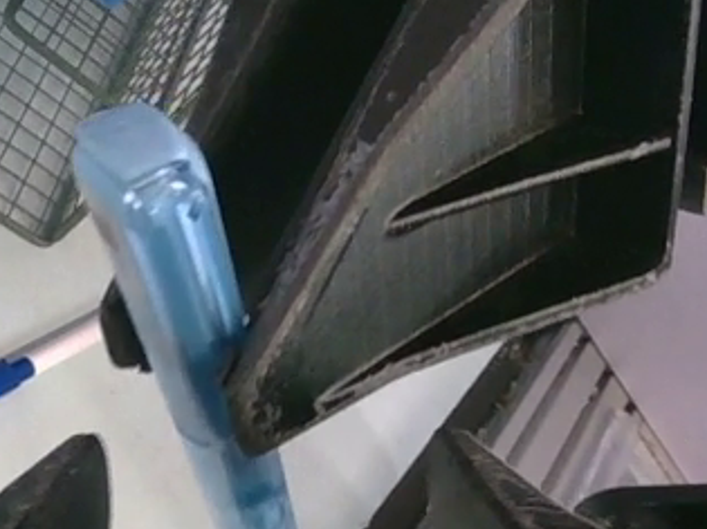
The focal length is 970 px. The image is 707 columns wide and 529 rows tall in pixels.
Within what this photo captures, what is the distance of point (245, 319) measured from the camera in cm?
12.9

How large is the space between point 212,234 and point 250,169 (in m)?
0.034

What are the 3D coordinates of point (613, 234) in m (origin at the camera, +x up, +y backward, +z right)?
(0.005, -0.161, 0.042)

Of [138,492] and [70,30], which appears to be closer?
[138,492]

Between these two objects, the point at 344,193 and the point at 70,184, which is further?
the point at 70,184

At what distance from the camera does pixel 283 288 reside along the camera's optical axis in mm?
127

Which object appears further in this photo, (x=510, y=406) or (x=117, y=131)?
(x=510, y=406)

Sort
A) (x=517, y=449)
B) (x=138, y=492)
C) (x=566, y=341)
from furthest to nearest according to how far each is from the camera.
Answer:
(x=566, y=341), (x=517, y=449), (x=138, y=492)

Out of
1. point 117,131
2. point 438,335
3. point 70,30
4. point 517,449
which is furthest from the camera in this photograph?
point 517,449

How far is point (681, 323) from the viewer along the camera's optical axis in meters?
0.663

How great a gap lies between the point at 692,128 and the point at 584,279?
0.106ft

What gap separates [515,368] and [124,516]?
32.3cm

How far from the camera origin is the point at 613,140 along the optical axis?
5.98 inches

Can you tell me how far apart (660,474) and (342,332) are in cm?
60.4

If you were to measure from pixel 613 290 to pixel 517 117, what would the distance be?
0.108 ft

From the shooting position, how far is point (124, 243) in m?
0.116

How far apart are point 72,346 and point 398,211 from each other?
0.269 m

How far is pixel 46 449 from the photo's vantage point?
35.0 cm

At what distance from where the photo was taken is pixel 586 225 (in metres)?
0.163

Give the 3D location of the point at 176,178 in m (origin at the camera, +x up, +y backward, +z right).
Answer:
(0.010, -0.113, -0.021)

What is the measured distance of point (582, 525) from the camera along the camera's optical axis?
10.3cm

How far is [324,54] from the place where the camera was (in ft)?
0.513

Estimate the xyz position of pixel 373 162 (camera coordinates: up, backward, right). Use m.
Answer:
(0.013, -0.127, 0.002)
